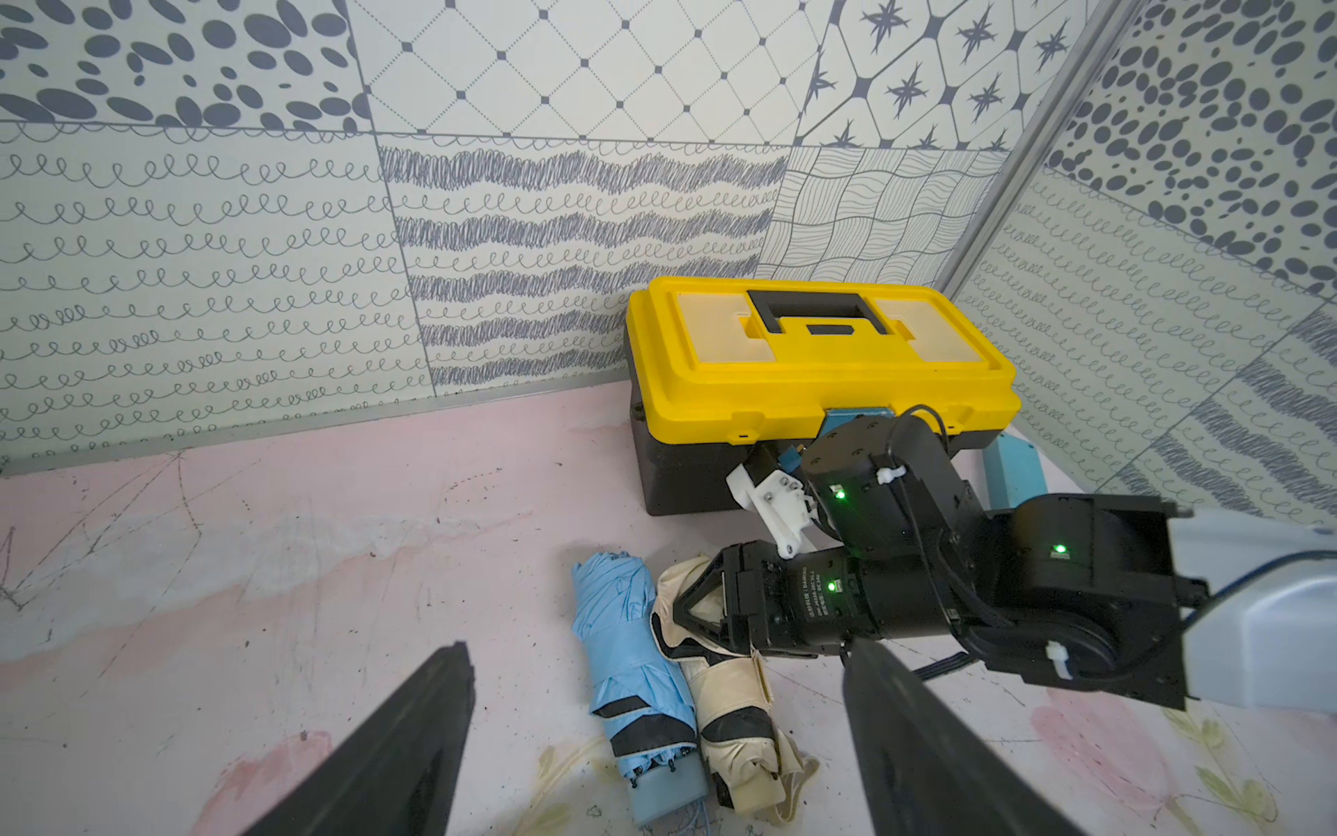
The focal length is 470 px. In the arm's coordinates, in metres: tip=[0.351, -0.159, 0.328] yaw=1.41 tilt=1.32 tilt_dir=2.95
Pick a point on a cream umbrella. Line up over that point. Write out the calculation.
Cream umbrella: pixel (732, 717)
Spot straight below the gripper: below the picture
Gap right in the picture ≈ 0.079 m
Gap up in the picture ≈ 0.072 m
Picture right, in the arm's axes = (cos(yaw), sin(yaw)) = (cos(1.41), sin(1.41)) = (0.160, 0.987)
Picture up, in the arm's axes = (-sin(yaw), cos(yaw)) = (-0.987, 0.160)
Move = gap right * picture right + gap up * picture up = 0.079 * (0.160, 0.987) + 0.072 * (-0.987, 0.160) = (-0.058, 0.089) m
Target = tip + move = (0.351, -0.159) + (-0.058, 0.089) = (0.293, -0.070) m
Distance to move = sqrt((-0.058)^2 + 0.089^2) = 0.106 m
Lined up before moving (within 0.02 m)? 0.106 >= 0.02, so no
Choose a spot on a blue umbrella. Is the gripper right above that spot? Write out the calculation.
Blue umbrella: pixel (629, 651)
Spot straight below the gripper: below the picture
Gap right in the picture ≈ 0.006 m
Gap up in the picture ≈ 0.110 m
Picture right, in the arm's axes = (cos(yaw), sin(yaw)) = (cos(1.41), sin(1.41)) = (0.160, 0.987)
Picture up, in the arm's axes = (-sin(yaw), cos(yaw)) = (-0.987, 0.160)
Move = gap right * picture right + gap up * picture up = 0.006 * (0.160, 0.987) + 0.110 * (-0.987, 0.160) = (-0.108, 0.024) m
Target = tip + move = (0.351, -0.159) + (-0.108, 0.024) = (0.243, -0.135) m
Distance to move = sqrt((-0.108)^2 + 0.024^2) = 0.111 m
Lined up (within 0.02 m)? 0.111 >= 0.02, so no
